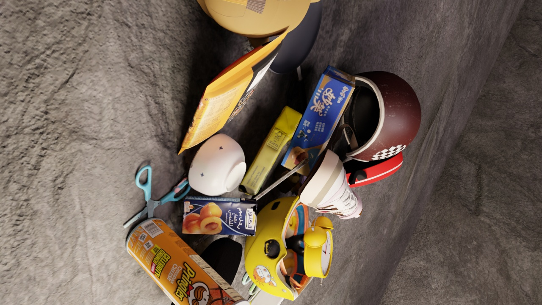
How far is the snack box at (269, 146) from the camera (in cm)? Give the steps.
Edges: (294, 109), (245, 194)
Real span across the view ≈ 19.2 cm
Span in pixels = √((294 − 245)² + (194 − 109)²) = 98 px
Focal length ≈ 390 px
Distance = focal length × real span ÷ span in pixels = 390 × 19.2 ÷ 98 = 76.4 cm
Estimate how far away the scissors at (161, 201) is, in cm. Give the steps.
Edges: (142, 166), (127, 227)
Real span across the view ≈ 10.2 cm
Span in pixels = √((142 − 127)² + (227 − 166)²) = 63 px
Distance = focal length × real span ÷ span in pixels = 390 × 10.2 ÷ 63 = 63.1 cm
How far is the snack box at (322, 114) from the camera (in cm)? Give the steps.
Edges: (344, 72), (298, 172)
Real span across the view ≈ 23.1 cm
Span in pixels = √((344 − 298)² + (172 − 72)²) = 110 px
Distance = focal length × real span ÷ span in pixels = 390 × 23.1 ÷ 110 = 81.9 cm
